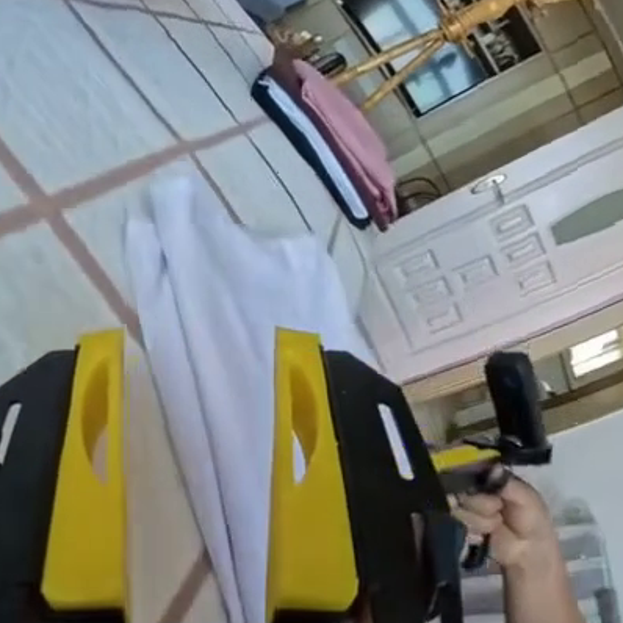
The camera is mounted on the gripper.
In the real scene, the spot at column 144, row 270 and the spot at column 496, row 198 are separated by 228 centimeters, point to point.
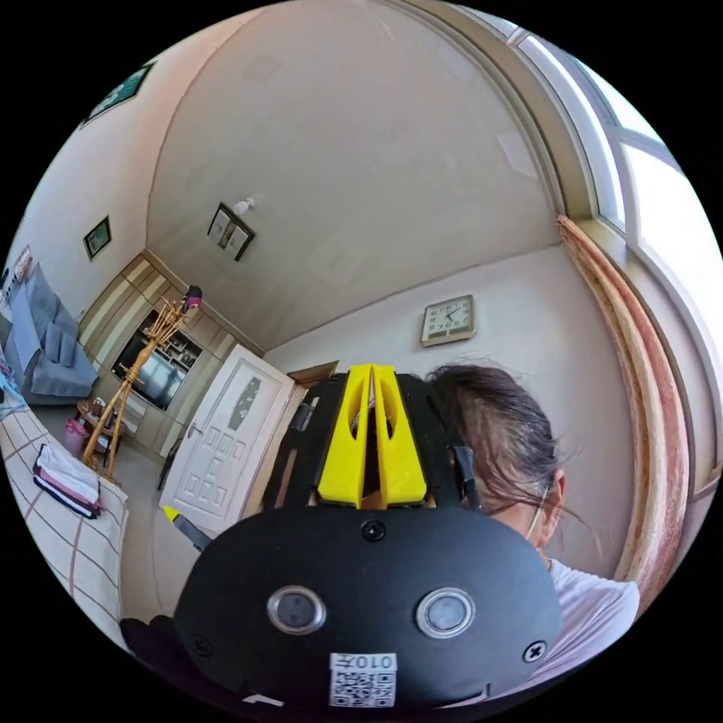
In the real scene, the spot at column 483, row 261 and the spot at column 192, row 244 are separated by 331 centimeters, point to point.
